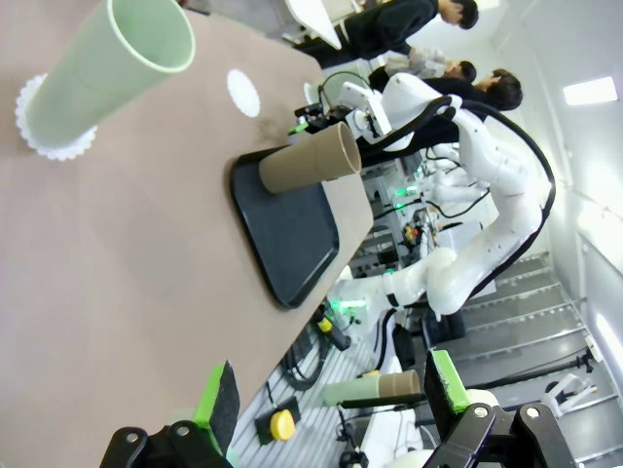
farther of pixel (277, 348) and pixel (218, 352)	Pixel (277, 348)
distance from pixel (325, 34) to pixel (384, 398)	140 cm
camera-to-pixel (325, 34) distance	137 cm
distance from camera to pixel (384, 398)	76 cm
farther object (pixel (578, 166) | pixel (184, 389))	Pixel (578, 166)
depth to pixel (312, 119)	62 cm
